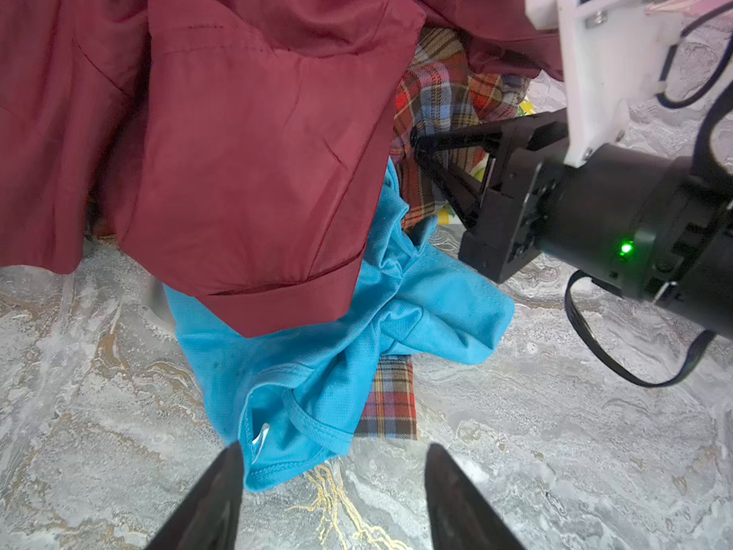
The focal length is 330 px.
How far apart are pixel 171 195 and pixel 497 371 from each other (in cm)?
28.1

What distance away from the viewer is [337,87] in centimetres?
15.7

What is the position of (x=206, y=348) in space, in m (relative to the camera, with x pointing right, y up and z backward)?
(-0.116, -0.050, -0.232)

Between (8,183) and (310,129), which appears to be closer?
(310,129)

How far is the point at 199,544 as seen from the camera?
63mm

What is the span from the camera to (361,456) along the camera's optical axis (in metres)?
0.259

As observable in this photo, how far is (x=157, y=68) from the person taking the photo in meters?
0.139

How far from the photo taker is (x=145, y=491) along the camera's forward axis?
21.6 centimetres

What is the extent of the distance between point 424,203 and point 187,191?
0.498 ft

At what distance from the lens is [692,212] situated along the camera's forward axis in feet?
0.474

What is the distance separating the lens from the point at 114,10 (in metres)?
0.145

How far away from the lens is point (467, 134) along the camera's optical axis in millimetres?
202

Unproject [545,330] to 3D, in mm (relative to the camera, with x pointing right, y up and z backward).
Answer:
(163, -47, -328)

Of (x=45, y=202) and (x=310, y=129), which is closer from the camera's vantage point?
(x=310, y=129)

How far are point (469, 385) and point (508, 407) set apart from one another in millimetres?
38

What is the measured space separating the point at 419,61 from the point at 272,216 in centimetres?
13.8

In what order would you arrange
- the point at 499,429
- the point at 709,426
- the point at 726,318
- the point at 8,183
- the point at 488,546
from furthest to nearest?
the point at 709,426 → the point at 499,429 → the point at 8,183 → the point at 726,318 → the point at 488,546

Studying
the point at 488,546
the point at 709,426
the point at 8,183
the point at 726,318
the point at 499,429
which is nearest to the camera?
the point at 488,546

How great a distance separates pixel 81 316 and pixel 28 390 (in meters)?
0.055

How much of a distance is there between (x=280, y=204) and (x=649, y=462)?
1.242 ft

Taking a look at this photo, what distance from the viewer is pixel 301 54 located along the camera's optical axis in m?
0.153

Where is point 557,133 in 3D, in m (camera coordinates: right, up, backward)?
(0.096, 0.067, -0.180)

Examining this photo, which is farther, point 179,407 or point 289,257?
point 179,407
